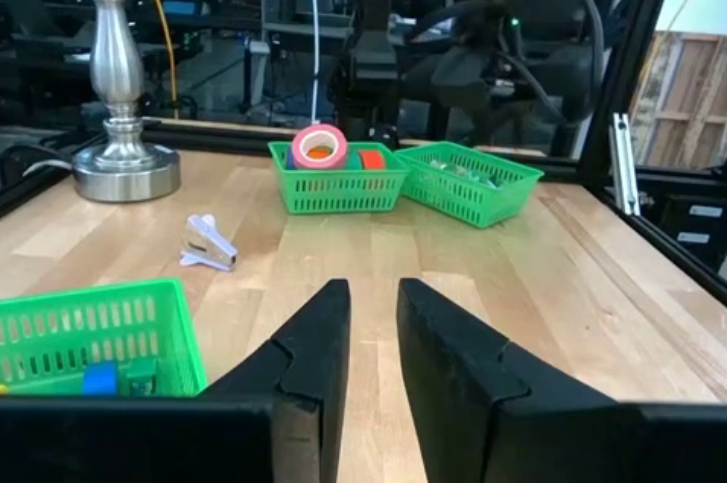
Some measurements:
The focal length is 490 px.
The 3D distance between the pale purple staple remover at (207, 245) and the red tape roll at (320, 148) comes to 7 inches.
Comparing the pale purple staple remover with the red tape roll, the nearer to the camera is the pale purple staple remover.
